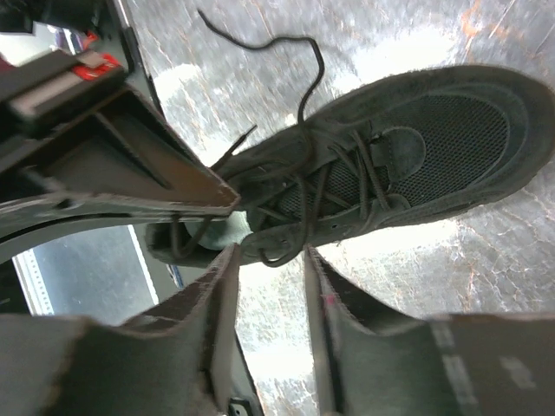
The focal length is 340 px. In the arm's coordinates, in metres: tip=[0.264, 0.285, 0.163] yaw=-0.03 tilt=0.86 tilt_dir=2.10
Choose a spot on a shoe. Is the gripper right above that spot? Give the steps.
Shoe: pixel (422, 146)
Spot straight below the gripper: (318, 232)
Error right in the picture ~ 0.048 m
Error up in the picture ~ 0.046 m
Picture right, in the arm's axes = (cos(yaw), sin(yaw)) = (cos(-0.03), sin(-0.03)) = (1.000, -0.030)
Picture up, in the arm's axes = (-sin(yaw), cos(yaw)) = (0.030, 1.000)
Move = error right * picture right + error up * picture up = 0.048 * (1.000, -0.030) + 0.046 * (0.030, 1.000) = (0.049, 0.045) m
New position = tip + move = (0.264, 0.285) + (0.049, 0.045) = (0.313, 0.330) m
Length of the move = sqrt(0.049**2 + 0.045**2) = 0.067 m
Lined up (within 0.02 m)? 0.067 >= 0.02, so no
